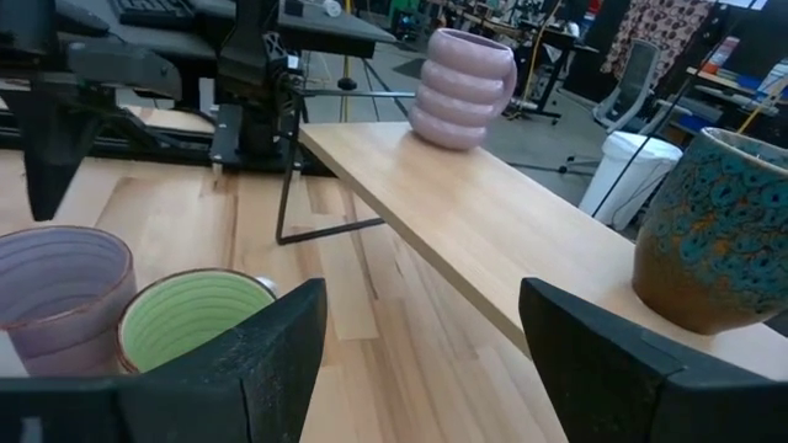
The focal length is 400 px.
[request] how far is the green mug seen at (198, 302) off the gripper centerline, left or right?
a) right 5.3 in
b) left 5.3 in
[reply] b) left 5.3 in
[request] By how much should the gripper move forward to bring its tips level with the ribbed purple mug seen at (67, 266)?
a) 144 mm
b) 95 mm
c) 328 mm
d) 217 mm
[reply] a) 144 mm
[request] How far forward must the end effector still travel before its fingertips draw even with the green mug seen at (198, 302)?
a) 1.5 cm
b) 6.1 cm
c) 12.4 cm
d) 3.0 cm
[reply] c) 12.4 cm
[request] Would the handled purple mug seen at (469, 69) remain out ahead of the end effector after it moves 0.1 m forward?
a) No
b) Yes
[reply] b) Yes
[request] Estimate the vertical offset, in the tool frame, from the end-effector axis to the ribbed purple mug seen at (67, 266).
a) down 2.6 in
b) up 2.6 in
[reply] a) down 2.6 in
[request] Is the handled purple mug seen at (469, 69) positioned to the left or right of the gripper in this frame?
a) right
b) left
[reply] a) right
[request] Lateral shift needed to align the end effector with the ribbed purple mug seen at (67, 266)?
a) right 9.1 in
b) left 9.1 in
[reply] b) left 9.1 in
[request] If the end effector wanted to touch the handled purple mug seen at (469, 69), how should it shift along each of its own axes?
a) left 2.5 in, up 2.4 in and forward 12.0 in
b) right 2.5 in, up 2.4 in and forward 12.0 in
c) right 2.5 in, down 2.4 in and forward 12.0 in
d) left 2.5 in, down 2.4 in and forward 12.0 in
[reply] b) right 2.5 in, up 2.4 in and forward 12.0 in
